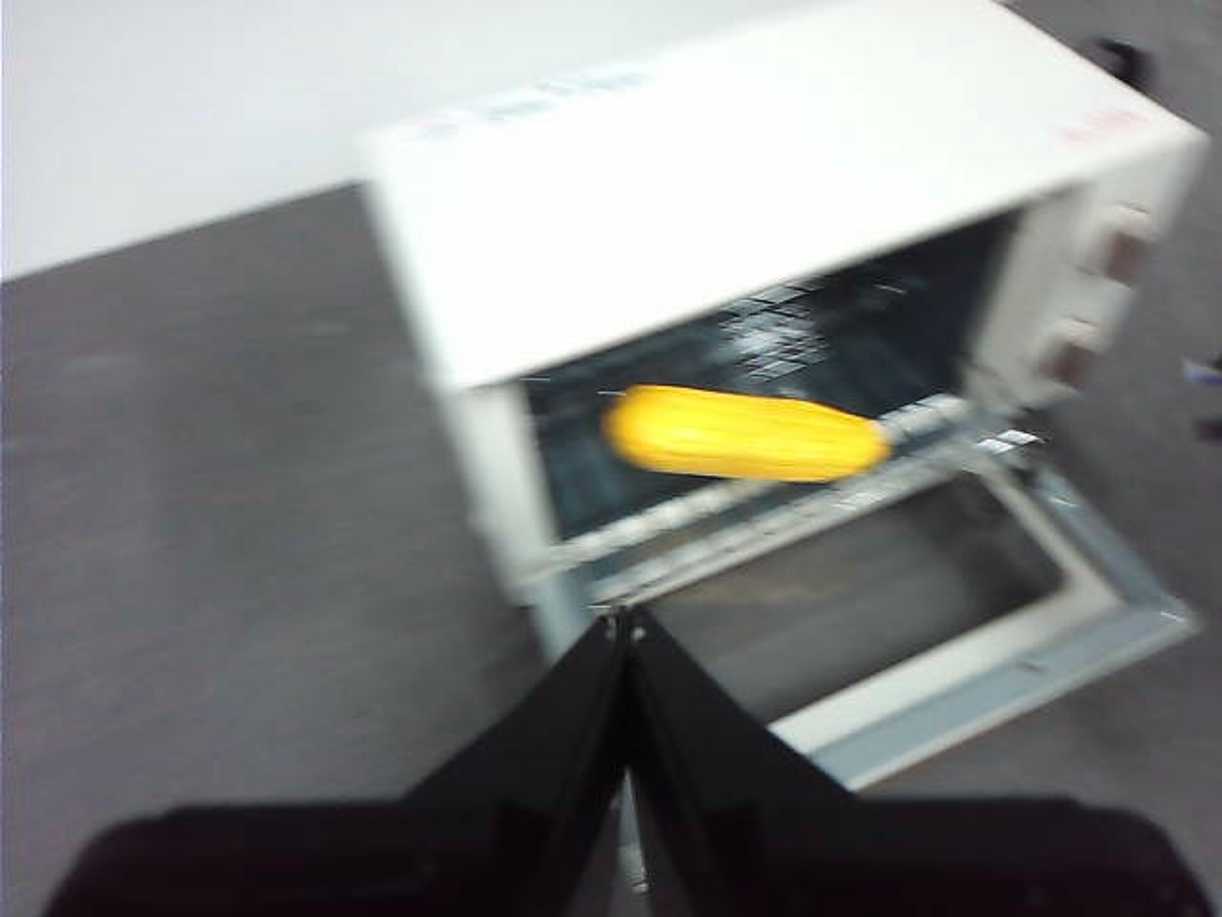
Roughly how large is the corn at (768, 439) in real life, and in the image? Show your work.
True span ≈ 14.1 cm
Edges: (603, 422), (888, 452)
Apparent span = √((888 - 603)² + (452 - 422)²) = 287 px
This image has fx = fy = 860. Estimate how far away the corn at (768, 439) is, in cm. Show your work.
Depth = focal length · true span / apparent span = 860 · 14.1 / 287 = 42.3 cm
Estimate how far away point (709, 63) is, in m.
0.463
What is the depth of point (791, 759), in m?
0.086
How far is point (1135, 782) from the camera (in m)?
0.412
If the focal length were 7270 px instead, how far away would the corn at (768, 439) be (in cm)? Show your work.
Depth = focal length · true span / apparent span = 7270 · 14.1 / 287 = 357.2 cm
